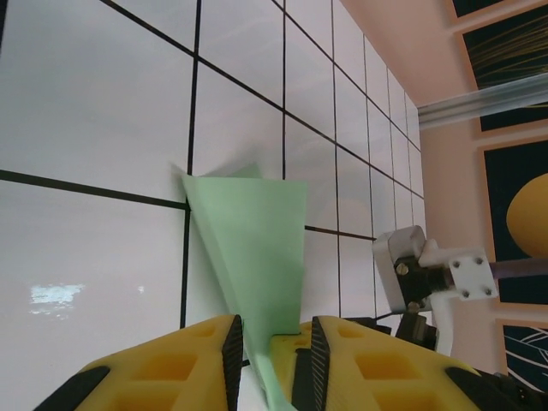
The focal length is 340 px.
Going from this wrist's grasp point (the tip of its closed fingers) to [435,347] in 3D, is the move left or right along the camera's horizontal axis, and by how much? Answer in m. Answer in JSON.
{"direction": "right", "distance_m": 0.102}

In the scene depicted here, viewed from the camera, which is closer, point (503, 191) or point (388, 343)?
point (388, 343)

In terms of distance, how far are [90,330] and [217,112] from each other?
0.499ft

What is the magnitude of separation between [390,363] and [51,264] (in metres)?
0.139

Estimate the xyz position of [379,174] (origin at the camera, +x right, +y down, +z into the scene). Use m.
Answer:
(0.154, -0.048, 0.487)

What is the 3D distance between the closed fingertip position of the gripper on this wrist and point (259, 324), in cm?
14.2

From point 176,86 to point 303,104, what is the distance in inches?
6.04

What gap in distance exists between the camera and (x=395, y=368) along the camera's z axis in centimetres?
6.9

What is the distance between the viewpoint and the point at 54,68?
0.151m

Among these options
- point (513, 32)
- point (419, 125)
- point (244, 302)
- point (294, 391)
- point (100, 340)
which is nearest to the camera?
point (100, 340)

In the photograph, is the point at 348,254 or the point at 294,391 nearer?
the point at 294,391

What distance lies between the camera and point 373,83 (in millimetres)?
505

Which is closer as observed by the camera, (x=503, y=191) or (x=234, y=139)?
(x=234, y=139)

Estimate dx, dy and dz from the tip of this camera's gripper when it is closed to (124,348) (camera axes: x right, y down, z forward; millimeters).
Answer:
(-73, 35, 70)

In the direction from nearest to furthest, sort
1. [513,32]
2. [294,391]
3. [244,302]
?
1. [294,391]
2. [244,302]
3. [513,32]

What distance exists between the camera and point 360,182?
42.7 centimetres

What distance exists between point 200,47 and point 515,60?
24.38 inches

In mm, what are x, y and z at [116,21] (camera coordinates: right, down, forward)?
(-82, -98, 177)

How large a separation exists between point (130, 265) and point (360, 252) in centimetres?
29.3

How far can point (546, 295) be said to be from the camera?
60.3 cm

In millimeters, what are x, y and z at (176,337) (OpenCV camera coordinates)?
(-21, 29, 76)

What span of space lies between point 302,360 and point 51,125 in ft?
0.582

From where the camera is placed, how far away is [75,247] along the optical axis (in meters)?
0.151

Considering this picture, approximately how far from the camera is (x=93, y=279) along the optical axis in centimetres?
15.5

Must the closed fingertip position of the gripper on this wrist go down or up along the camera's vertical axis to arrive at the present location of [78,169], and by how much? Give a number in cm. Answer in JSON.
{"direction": "up", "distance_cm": 5.2}

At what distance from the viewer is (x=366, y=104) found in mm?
472

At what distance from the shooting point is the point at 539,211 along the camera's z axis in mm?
630
